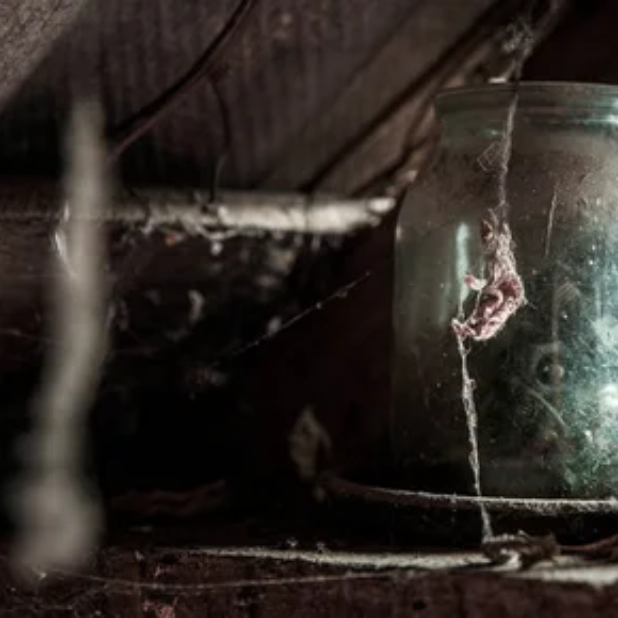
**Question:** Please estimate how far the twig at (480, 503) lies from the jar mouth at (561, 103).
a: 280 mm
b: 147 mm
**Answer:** b

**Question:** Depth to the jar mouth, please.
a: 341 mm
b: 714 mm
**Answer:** b

